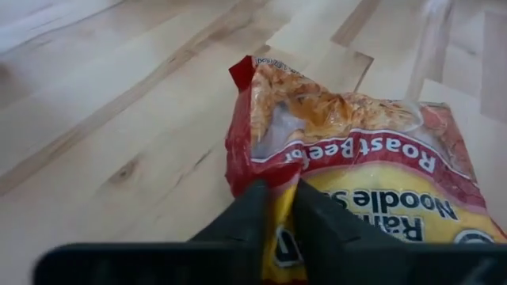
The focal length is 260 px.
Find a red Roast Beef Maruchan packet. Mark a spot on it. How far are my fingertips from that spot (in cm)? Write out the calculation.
Where the fingertips would meet: at (279, 189), depth ≈ 11.0 cm
Red Roast Beef Maruchan packet: at (356, 150), depth ≈ 9.8 cm
Ahead = object depth - fingertip depth = 9.8 - 11.0 = -1.2 cm
Right of the fingertips ≈ 2.9 cm
Down from the fingertips ≈ -1.7 cm
Total distance = √(ahead² + right² + down²) = √((-1.2)² + 2.9² + (-1.7)²) = 3.6 cm
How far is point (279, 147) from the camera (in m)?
0.099
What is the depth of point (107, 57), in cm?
18.9
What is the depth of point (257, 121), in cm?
10.2
